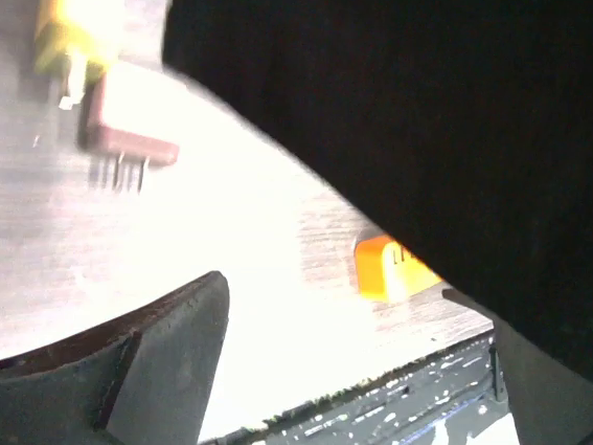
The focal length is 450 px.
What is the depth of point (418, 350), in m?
0.44
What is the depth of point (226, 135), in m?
0.29
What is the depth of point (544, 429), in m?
0.10
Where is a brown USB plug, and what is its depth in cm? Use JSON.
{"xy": [136, 113], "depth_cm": 22.7}
